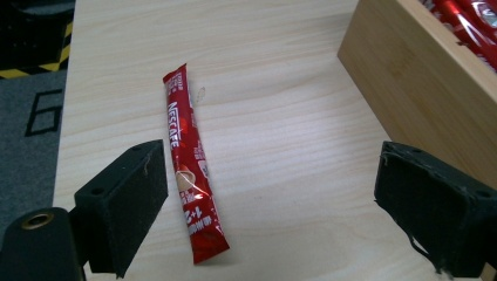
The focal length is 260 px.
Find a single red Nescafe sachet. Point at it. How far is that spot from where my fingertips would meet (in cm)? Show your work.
Where the fingertips would meet: pixel (270, 157), depth ≈ 11.4 cm
Single red Nescafe sachet: pixel (189, 160), depth ≈ 16.8 cm
Forward = object depth − fingertip depth = 16.8 − 11.4 = 5.4 cm
Right of the fingertips ≈ -4.9 cm
Down from the fingertips ≈ 0.6 cm
Total distance = √(forward² + right² + down²) = √(5.4² + (-4.9)² + 0.6²) = 7.3 cm
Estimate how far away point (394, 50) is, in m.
0.171
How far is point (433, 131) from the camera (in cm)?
15.6
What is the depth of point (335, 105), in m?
0.208
